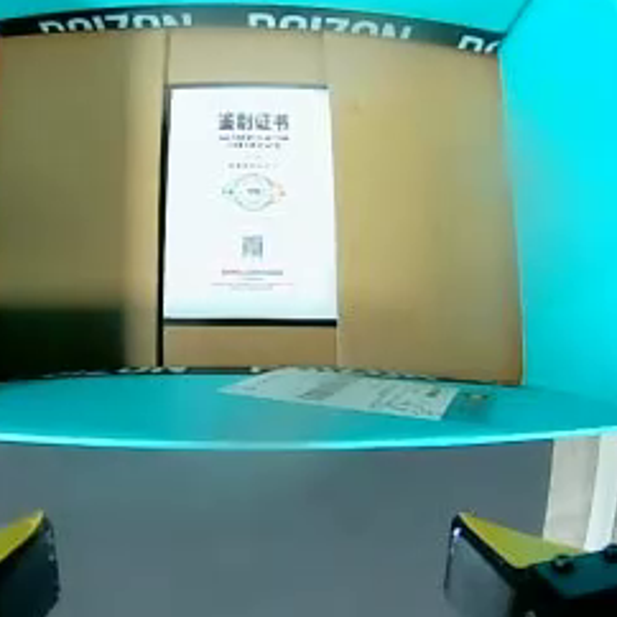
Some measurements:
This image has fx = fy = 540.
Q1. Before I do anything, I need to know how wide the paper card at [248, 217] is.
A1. 0.110 m

